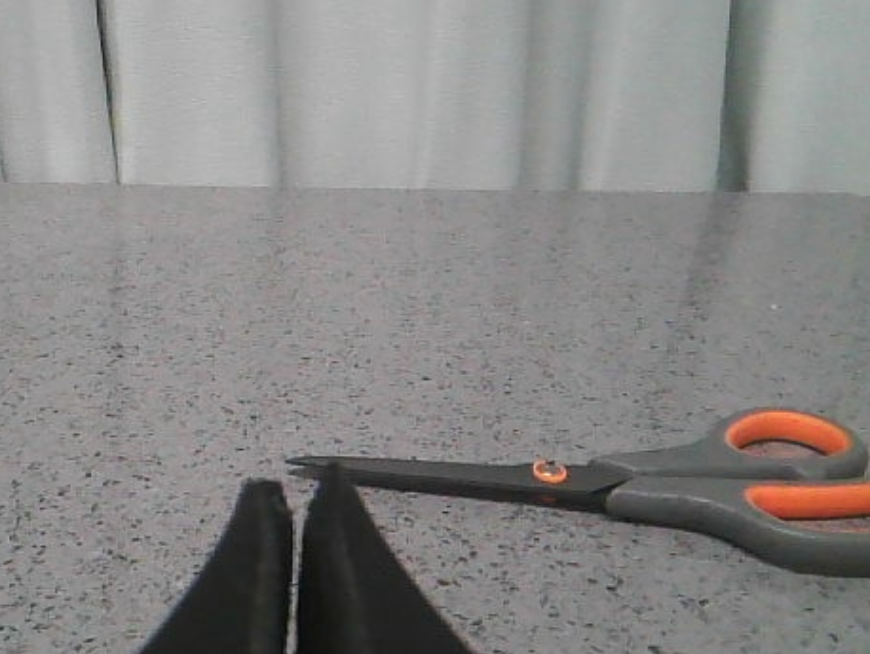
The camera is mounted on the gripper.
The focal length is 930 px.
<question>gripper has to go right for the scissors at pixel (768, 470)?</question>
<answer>yes</answer>
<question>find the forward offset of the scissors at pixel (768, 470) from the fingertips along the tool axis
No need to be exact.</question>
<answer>approximately 16 cm</answer>
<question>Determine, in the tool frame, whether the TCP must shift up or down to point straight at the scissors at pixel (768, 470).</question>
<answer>down</answer>
